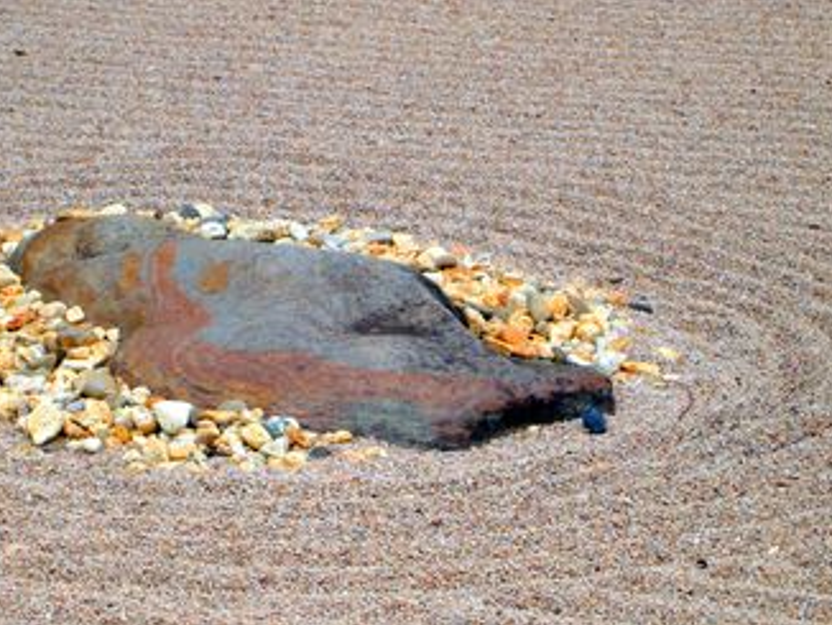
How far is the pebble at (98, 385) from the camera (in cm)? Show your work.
Edge pixels: (77, 384), (117, 384)
Actual size: about 11.3 cm
Size in the image = 117 - 77 = 40 px
Focal length: about 1780 px
Depth = focal length * actual size / size in the image = 1780 * 11.3 / 40 = 502.9 cm
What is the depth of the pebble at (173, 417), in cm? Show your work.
Edge pixels: (152, 410), (194, 410)
Actual size: about 11.6 cm
Size in the image = 194 - 152 = 42 px
Depth = focal length * actual size / size in the image = 1780 * 11.6 / 42 = 491.6 cm
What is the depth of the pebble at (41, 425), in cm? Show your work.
Edge pixels: (43, 399), (43, 445)
Actual size: about 12.8 cm
Size in the image = 445 - 399 = 46 px
Depth = focal length * actual size / size in the image = 1780 * 12.8 / 46 = 495.3 cm
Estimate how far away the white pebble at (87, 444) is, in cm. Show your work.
Edge pixels: (67, 445), (103, 445)
Actual size: about 10.0 cm
Size in the image = 103 - 67 = 36 px
Depth = focal length * actual size / size in the image = 1780 * 10.0 / 36 = 494.4 cm
